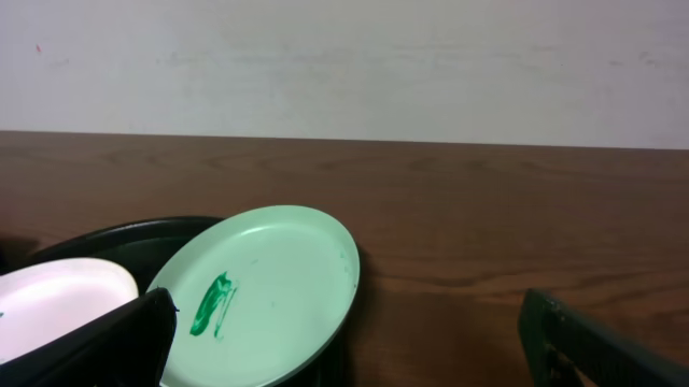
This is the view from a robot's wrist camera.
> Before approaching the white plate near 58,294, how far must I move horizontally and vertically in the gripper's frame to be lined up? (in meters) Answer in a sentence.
Move the gripper 0.264 meters to the left and 0.149 meters down.
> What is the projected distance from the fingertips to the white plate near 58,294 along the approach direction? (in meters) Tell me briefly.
0.180 meters forward.
